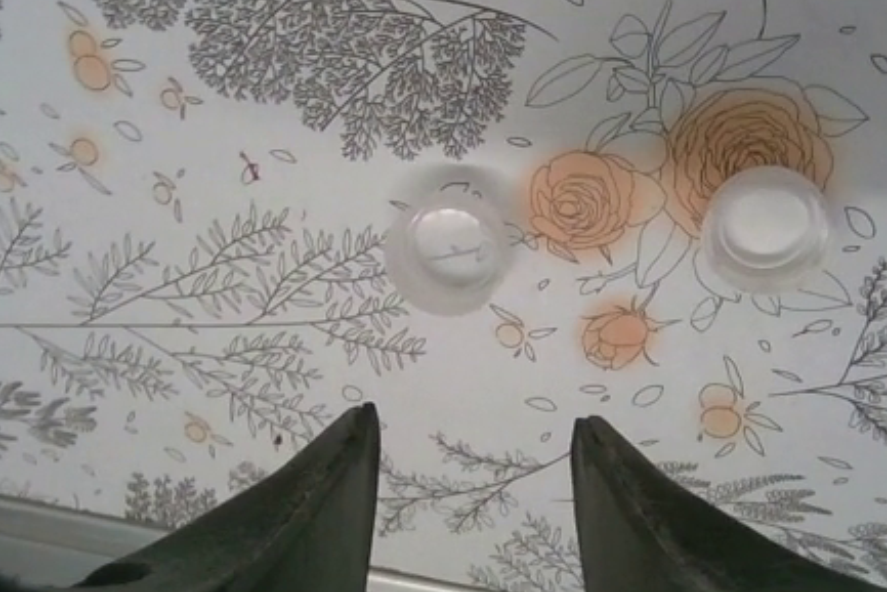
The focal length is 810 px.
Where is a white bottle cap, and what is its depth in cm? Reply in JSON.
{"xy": [769, 220], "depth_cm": 19.3}
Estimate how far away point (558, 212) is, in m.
0.211
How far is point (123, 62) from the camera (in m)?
0.222
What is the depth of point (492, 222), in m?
0.217
